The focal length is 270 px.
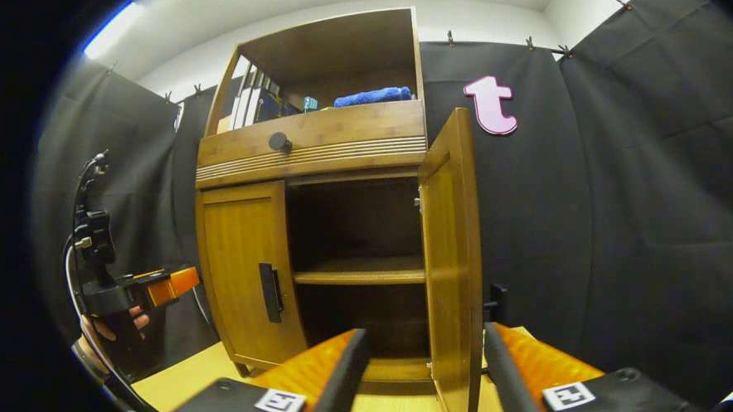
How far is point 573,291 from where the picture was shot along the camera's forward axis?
718 millimetres

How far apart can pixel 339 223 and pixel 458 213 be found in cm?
66.9

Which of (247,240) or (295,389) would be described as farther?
(247,240)

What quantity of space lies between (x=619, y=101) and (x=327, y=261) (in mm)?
1226

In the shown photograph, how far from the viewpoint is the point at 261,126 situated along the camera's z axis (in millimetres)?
561

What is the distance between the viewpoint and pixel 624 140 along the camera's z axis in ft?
1.953

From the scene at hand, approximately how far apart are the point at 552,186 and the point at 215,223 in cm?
107.1

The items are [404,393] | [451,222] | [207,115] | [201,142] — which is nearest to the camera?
[451,222]

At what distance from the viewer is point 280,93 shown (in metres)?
0.981

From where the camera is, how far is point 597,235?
0.712 meters

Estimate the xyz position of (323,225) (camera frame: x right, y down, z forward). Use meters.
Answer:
(-0.140, 0.072, 0.854)

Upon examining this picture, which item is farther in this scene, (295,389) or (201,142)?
(201,142)

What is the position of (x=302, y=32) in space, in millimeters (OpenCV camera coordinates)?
(-250, -644, 685)

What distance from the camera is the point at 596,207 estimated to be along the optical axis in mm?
723

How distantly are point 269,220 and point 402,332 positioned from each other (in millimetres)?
543

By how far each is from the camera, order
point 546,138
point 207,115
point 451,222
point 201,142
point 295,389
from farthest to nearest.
point 207,115
point 546,138
point 201,142
point 451,222
point 295,389

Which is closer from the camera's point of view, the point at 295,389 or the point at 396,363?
the point at 295,389

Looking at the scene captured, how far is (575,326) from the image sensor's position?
2.261 feet

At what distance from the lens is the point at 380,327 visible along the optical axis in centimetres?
74.9

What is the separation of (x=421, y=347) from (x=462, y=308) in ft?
1.873

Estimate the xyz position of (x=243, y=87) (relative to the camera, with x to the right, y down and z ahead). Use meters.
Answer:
(-0.446, -0.457, 0.762)

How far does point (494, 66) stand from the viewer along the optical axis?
35.39 inches

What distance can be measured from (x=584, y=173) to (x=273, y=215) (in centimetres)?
104.6
